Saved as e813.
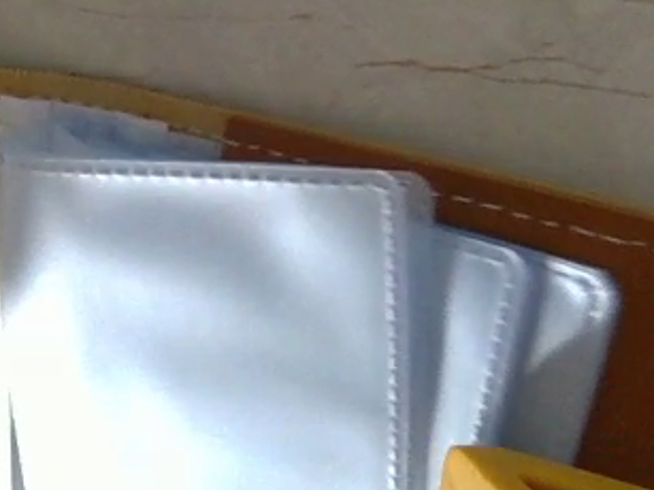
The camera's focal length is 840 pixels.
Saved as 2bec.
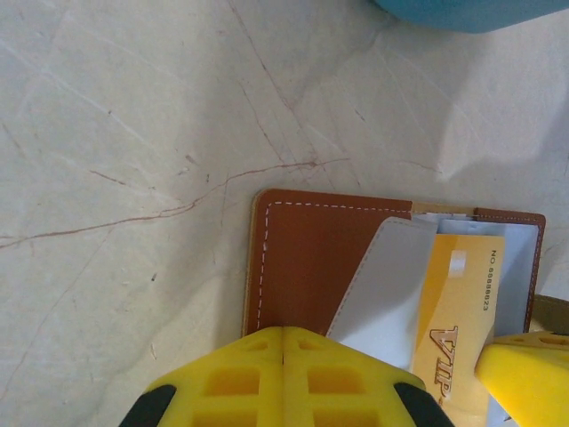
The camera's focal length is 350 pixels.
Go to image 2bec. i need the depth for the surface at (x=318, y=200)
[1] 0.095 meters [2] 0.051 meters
1
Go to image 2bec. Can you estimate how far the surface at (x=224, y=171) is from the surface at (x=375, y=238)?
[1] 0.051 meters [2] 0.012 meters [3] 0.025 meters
1
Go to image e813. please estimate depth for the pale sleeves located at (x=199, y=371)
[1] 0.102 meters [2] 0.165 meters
1
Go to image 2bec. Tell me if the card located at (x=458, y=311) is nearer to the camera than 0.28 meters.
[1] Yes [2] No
1
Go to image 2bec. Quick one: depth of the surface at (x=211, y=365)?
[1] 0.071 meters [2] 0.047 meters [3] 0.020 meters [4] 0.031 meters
1
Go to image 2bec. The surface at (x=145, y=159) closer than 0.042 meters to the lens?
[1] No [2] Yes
1
